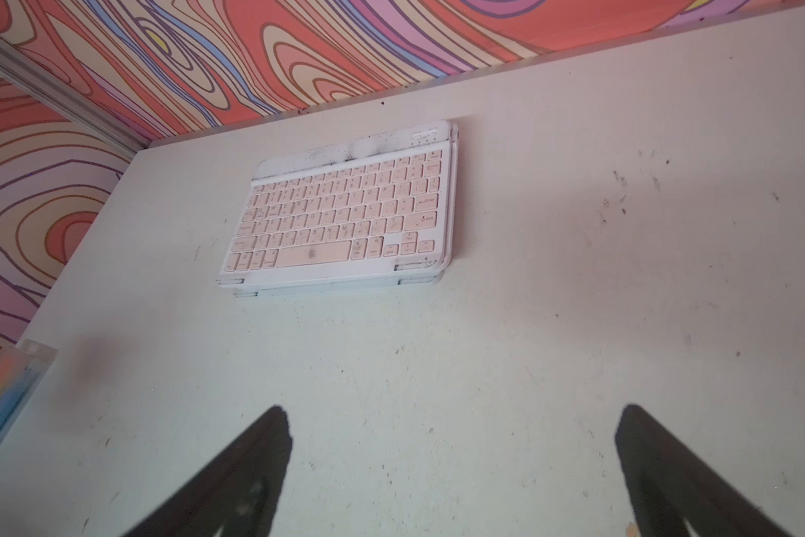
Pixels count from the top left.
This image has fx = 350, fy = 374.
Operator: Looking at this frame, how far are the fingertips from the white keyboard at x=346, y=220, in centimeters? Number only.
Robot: 27.3
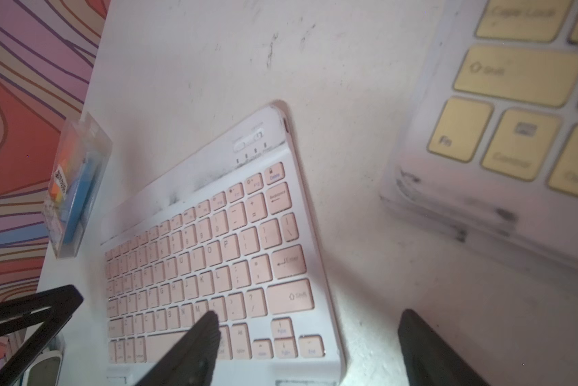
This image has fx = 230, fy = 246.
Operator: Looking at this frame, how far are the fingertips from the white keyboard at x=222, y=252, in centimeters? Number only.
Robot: 8.9
